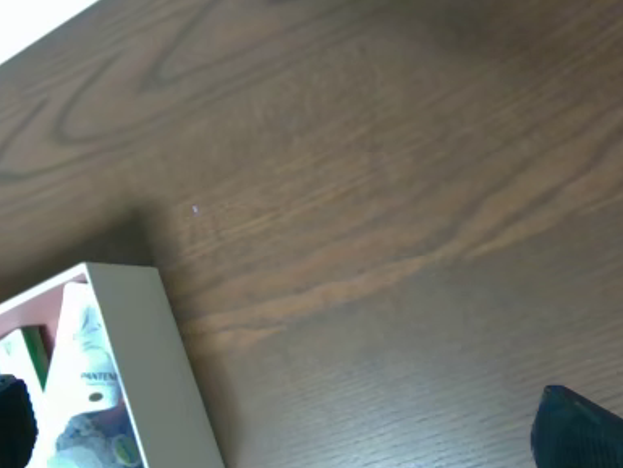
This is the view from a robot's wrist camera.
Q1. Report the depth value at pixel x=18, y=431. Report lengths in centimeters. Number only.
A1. 8.8

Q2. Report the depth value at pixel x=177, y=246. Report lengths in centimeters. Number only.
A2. 43.1

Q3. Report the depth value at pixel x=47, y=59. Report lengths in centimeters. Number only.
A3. 49.1

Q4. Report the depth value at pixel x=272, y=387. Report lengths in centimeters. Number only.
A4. 39.7

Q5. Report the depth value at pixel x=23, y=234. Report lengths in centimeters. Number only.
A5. 48.0

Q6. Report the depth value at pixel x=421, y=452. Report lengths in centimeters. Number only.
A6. 36.3

